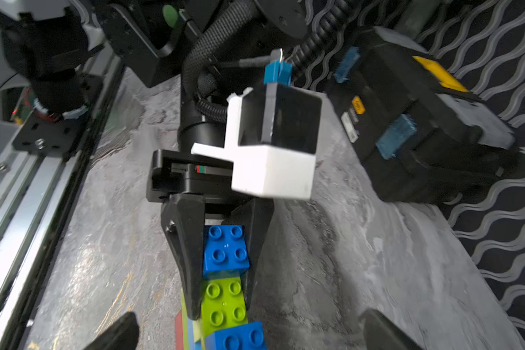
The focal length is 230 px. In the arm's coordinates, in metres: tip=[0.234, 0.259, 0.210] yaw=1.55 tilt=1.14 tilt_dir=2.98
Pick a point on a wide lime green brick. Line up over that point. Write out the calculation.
Wide lime green brick: at (222, 306)
Where the gripper would land: (229, 341)
Error right in the image ≈ -0.003 m
Error up in the image ≈ 0.020 m
Image right, in the arm's axes = (cos(yaw), sin(yaw)) = (cos(1.55), sin(1.55)) = (0.021, 1.000)
Image up, in the arm's axes = (-sin(yaw), cos(yaw)) = (-1.000, 0.021)
Move = error right · image right + error up · image up = -0.003 · (0.021, 1.000) + 0.020 · (-1.000, 0.021) = (-0.020, -0.003) m
Target = tip + move = (0.234, 0.259) + (-0.020, -0.003) = (0.214, 0.256) m
Distance to move = √((-0.020)² + (-0.003)²) = 0.02022 m
Already lined up (within 0.02 m)? 0.02022 ≥ 0.02, so no
